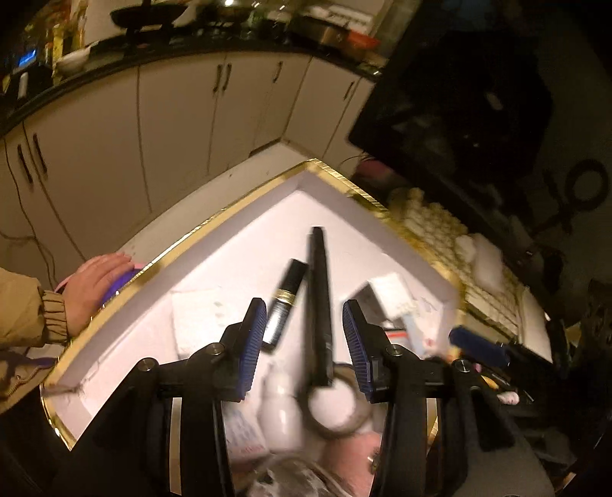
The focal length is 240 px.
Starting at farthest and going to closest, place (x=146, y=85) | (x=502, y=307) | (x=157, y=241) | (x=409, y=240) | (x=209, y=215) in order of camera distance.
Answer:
(x=209, y=215), (x=157, y=241), (x=146, y=85), (x=502, y=307), (x=409, y=240)

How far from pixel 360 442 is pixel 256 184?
52.20 inches

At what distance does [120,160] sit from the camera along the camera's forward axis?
1.890 feet

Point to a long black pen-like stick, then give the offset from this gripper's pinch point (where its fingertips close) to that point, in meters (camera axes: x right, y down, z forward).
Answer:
[319,302], offset (0.012, 0.003, 0.038)

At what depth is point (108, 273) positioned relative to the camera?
0.749 ft

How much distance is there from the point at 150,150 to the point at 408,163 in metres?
0.85

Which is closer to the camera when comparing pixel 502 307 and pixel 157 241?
pixel 502 307

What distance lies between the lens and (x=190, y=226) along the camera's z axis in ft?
3.31

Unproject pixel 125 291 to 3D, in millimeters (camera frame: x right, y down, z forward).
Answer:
(-105, 24, 109)

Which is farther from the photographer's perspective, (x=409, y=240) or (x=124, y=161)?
(x=124, y=161)

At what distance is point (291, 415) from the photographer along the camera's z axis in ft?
0.39

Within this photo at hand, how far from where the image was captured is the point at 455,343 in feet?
0.49

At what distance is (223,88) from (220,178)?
548mm

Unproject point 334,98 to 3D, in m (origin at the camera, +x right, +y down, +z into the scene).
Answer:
(0.197, -0.940, 1.241)

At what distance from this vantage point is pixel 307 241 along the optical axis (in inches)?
8.75

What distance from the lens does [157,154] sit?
72.9 centimetres

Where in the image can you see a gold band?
(285,300)

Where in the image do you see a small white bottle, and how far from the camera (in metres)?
(281, 405), 0.121 metres

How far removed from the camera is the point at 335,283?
20.8cm

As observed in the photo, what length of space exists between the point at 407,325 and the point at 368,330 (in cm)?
12.4
